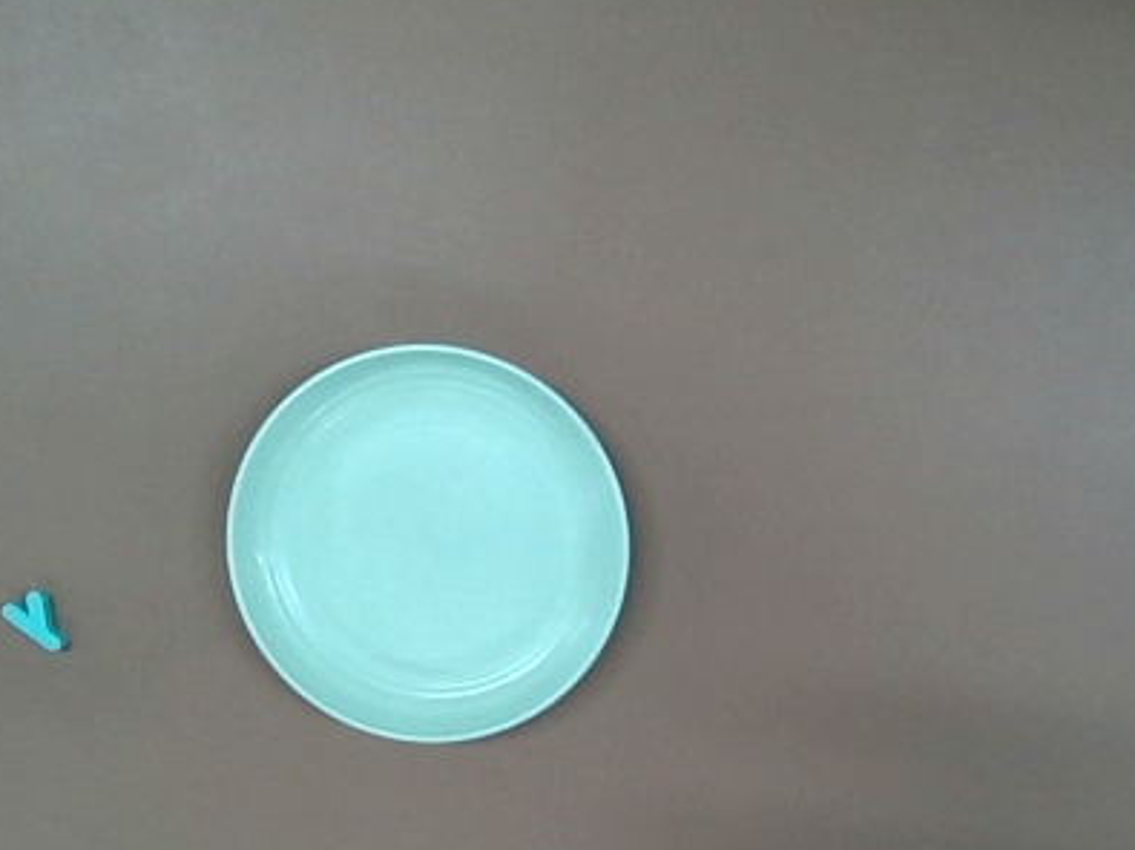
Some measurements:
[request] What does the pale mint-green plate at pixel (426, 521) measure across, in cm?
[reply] ~19.8 cm
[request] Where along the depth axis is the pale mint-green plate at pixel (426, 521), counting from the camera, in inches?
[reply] ~22.3 in
